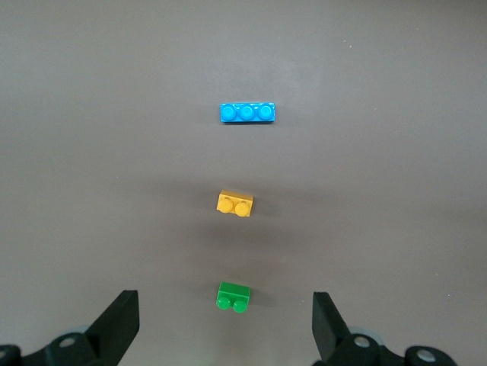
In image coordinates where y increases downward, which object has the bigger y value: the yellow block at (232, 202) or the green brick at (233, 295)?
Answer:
the green brick
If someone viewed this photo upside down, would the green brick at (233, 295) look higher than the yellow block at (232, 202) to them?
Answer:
yes
